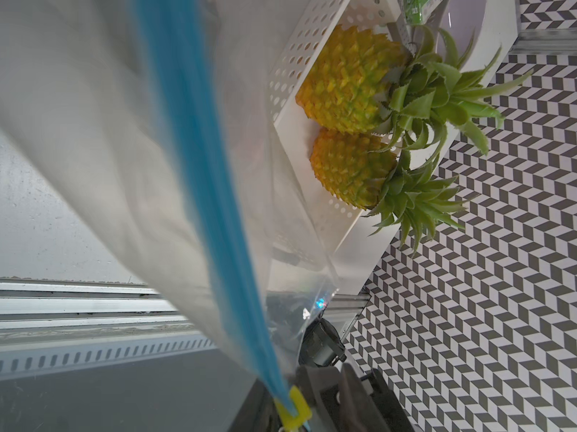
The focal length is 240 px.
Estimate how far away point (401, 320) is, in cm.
70.3
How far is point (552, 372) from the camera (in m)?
0.472
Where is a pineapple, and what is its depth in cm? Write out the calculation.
Pixel: (369, 177)
Endpoints: (316, 177), (462, 207)
Apparent size = √((462 − 316)² + (207 − 177)²) = 149 px
True size ≈ 19.5 cm
Distance = focal length × true size / apparent size = 240 × 19.5 / 149 = 31.4 cm
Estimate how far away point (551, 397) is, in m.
0.470
